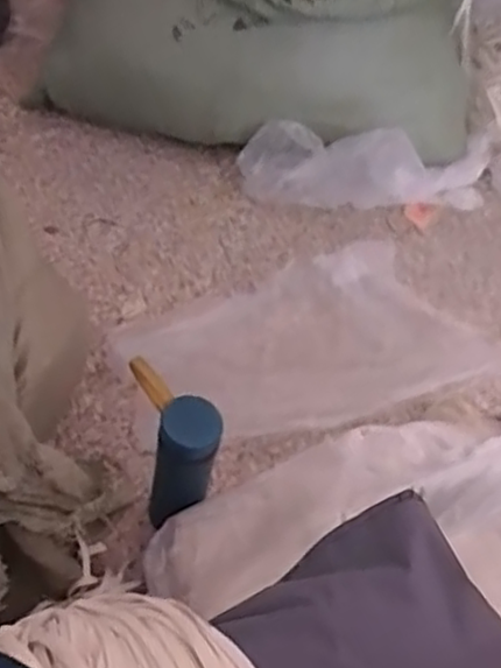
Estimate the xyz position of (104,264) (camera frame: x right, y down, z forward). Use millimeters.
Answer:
(-224, -105, 1187)

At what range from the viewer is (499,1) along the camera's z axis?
1.382 m

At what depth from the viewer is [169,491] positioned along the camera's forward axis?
0.855 metres

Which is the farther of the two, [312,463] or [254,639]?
[312,463]

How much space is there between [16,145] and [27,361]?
635mm

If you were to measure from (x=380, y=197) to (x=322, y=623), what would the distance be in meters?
0.946

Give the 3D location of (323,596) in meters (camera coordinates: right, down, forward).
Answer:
(0.036, 0.136, 0.410)

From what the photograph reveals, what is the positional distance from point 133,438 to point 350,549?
59.2 centimetres

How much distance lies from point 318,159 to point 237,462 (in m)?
0.482

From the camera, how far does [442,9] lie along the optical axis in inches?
46.80

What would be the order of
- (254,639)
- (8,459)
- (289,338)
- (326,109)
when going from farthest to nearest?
(326,109), (289,338), (8,459), (254,639)

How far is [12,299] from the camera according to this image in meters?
0.758

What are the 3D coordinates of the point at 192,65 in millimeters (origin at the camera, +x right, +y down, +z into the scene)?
(-89, -393, 1182)

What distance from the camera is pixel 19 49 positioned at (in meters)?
1.367

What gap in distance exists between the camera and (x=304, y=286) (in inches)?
44.36

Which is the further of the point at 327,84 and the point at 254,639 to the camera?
the point at 327,84

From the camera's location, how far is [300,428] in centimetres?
102.5

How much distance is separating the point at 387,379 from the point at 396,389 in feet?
0.060

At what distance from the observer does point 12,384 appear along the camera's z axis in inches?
28.14

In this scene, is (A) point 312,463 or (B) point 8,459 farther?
(A) point 312,463

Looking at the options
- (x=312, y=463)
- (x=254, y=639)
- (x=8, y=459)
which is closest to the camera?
(x=254, y=639)

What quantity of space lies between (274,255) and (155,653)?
2.851 ft

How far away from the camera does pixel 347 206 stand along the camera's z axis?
1.271m
